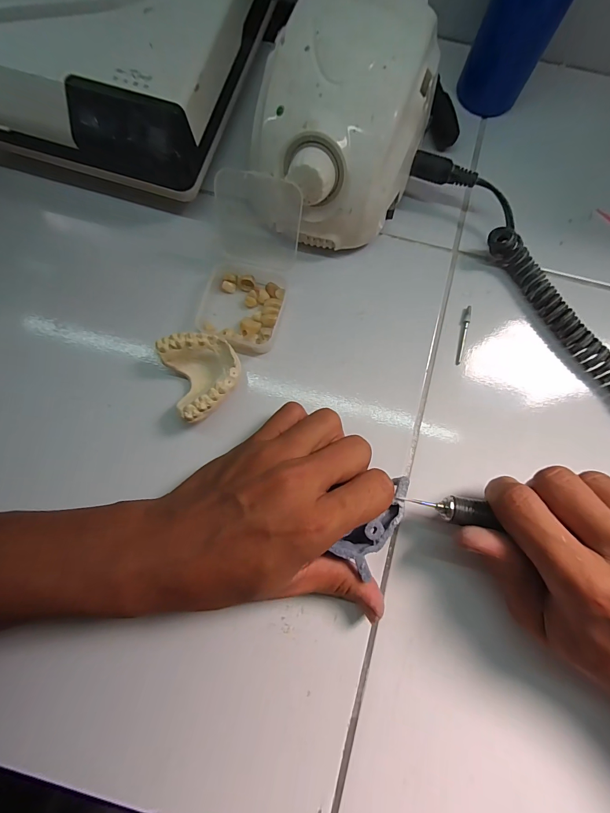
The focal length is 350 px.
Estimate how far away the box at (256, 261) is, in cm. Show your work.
Opposite edges: (262, 173), (239, 352)
Real size ≈ 12.5 cm
Size in the image = sqrt((262 - 239)^2 + (352 - 173)^2) = 180 px
Depth = focal length * real size / size in the image = 350 * 12.5 / 180 = 24.3 cm
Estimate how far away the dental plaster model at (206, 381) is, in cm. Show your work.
Opposite edges: (171, 334), (203, 420)
Real size ≈ 6.2 cm
Size in the image = sqrt((203 - 171)^2 + (420 - 334)^2) = 92 px
Depth = focal length * real size / size in the image = 350 * 6.2 / 92 = 23.6 cm
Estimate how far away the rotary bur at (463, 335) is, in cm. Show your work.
Opposite edges: (467, 305), (459, 364)
Real size ≈ 4.3 cm
Size in the image = sqrt((467 - 459)^2 + (364 - 305)^2) = 60 px
Depth = focal length * real size / size in the image = 350 * 4.3 / 60 = 25.1 cm
